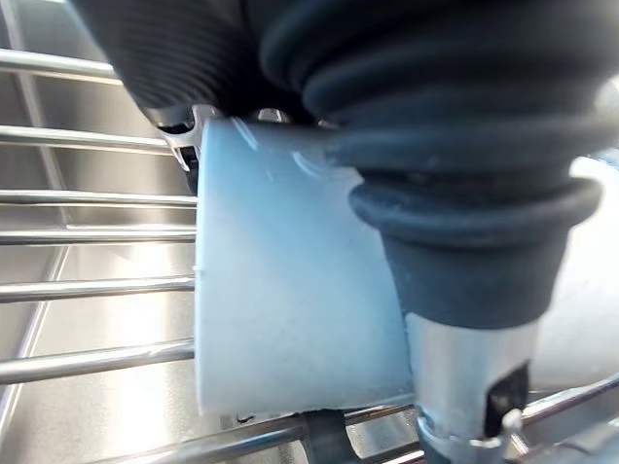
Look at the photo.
The z-distance from the camera to point (x=495, y=107) is 4.4 centimetres.
The z-distance from the camera to point (x=408, y=319) is 7.0 centimetres.
The estimated depth of point (x=423, y=295) from the camera is 6.2 centimetres.
The distance from the camera to point (x=377, y=357) is 7.7 centimetres.
In this image, the depth of point (x=256, y=54) is roughly 6.2 centimetres.
